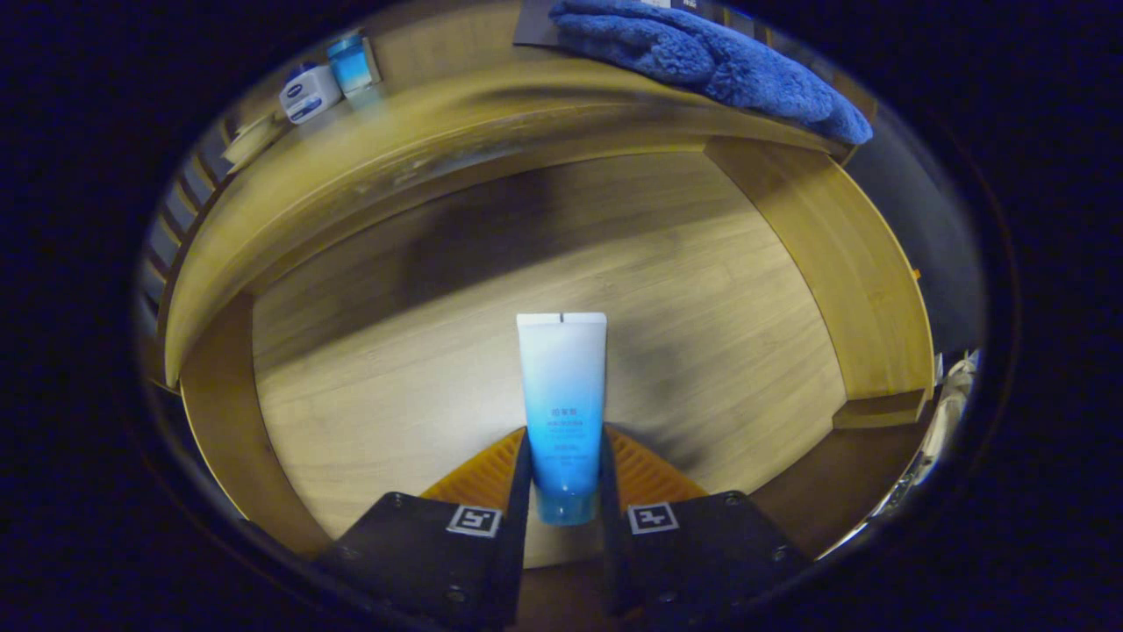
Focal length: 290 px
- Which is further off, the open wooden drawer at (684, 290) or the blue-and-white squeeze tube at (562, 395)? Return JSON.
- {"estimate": "open wooden drawer"}
